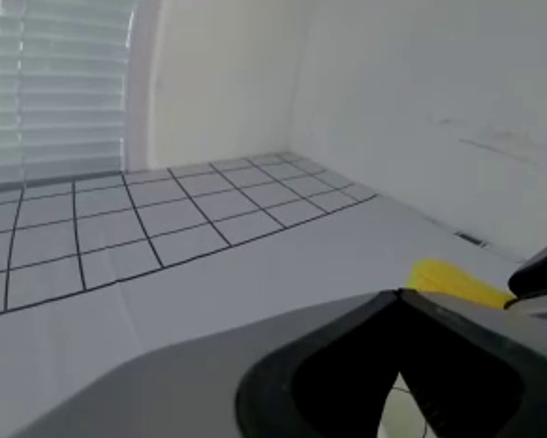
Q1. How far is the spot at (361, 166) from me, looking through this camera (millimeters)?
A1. Around 449 mm.

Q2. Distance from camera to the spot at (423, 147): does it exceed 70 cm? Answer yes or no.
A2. No.

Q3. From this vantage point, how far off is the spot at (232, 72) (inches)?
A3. Around 17.3 in.

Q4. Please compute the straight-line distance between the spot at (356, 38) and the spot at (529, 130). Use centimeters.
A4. Around 31.3 cm.

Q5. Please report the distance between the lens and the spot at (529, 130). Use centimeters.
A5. Around 22.9 cm.

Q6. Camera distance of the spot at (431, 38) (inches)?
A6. Around 11.6 in.

